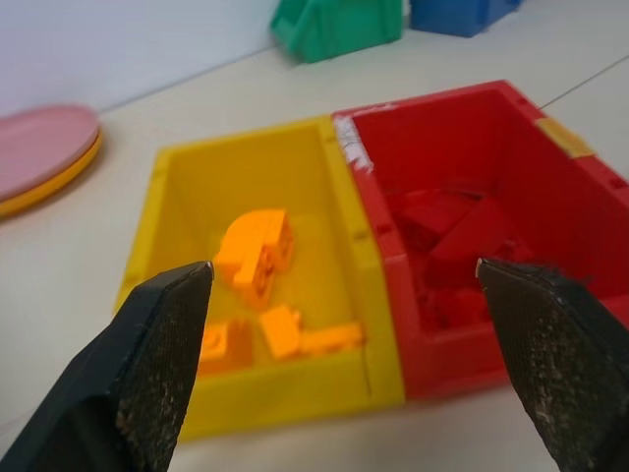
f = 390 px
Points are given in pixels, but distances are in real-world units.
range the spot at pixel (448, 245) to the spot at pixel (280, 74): 0.381 m
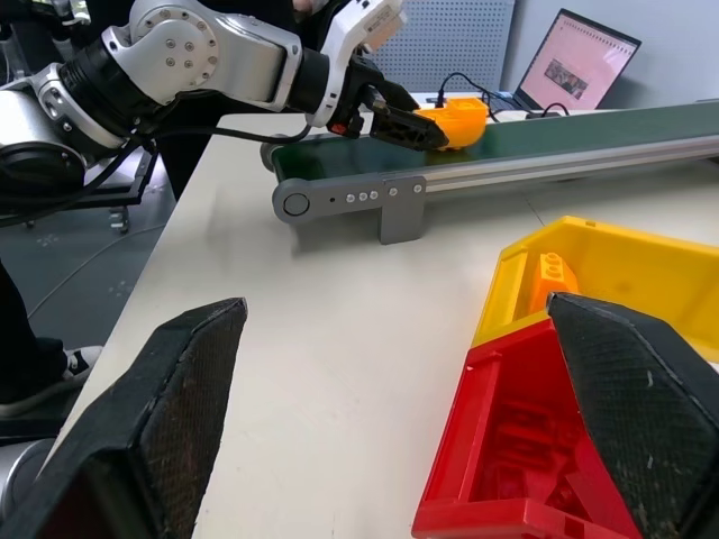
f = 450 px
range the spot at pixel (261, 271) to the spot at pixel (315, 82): 0.163 m
